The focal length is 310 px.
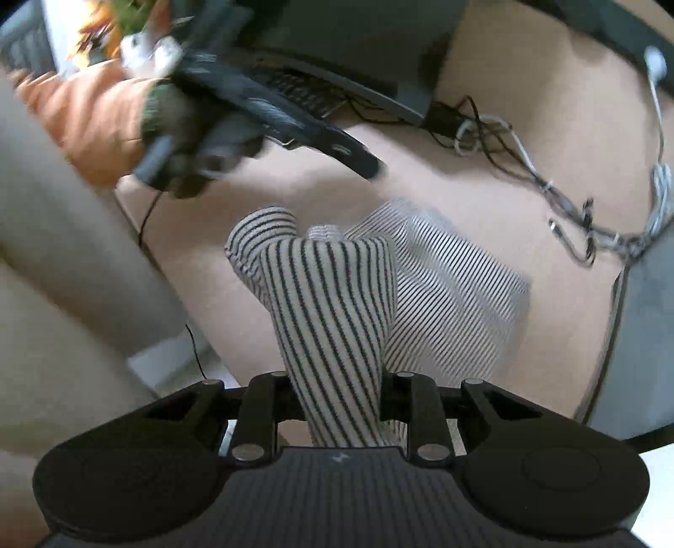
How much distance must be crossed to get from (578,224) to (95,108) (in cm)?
68.7

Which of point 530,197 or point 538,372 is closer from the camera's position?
point 538,372

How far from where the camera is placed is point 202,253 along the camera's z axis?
0.324 meters

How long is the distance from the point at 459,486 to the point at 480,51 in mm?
583

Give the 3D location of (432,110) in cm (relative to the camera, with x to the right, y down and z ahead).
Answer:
(16.9, -31.7, 48.9)

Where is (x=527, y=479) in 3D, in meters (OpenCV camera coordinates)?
(0.036, 0.037, 0.044)

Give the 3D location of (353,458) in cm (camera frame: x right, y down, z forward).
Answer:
(0.3, 3.4, 5.6)

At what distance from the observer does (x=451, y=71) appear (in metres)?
0.443

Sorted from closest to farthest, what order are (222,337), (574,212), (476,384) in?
(476,384), (222,337), (574,212)

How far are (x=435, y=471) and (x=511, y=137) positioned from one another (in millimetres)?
533

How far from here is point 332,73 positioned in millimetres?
394

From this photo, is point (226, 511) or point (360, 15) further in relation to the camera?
point (360, 15)

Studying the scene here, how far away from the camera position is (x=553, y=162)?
0.412 m

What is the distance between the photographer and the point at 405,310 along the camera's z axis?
0.288 metres

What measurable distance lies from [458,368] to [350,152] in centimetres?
20.8

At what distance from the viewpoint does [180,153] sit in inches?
8.89

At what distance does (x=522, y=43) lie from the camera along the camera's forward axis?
318 millimetres

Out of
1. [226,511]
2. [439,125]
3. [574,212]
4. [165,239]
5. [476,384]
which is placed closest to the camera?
[226,511]

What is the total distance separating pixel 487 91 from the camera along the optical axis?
0.423 metres

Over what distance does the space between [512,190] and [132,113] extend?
523 mm

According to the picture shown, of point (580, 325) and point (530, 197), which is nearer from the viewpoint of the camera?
point (580, 325)

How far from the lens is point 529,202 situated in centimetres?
42.7

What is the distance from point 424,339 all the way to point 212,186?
32.0 cm
